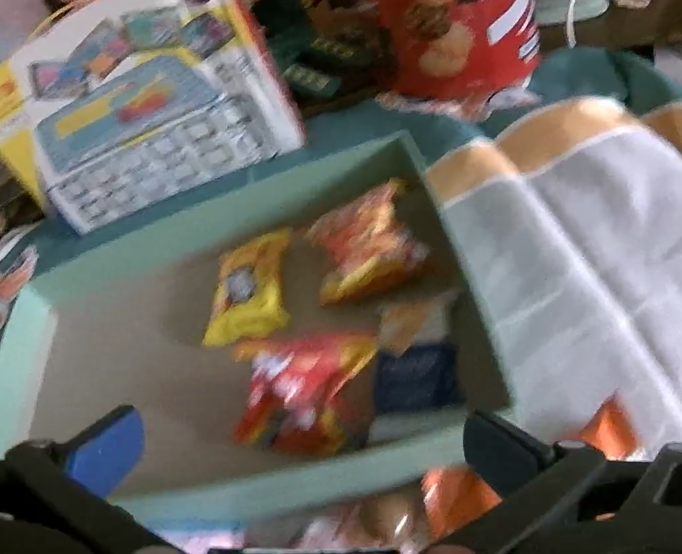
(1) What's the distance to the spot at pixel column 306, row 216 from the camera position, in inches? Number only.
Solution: 15.8
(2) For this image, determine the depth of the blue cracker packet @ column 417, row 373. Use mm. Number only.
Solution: 276
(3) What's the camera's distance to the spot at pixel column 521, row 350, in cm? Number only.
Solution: 28.2
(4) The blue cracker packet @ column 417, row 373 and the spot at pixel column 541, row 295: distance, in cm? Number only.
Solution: 9.8
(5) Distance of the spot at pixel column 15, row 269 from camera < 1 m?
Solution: Yep.
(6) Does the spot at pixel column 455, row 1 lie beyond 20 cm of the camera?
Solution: Yep.
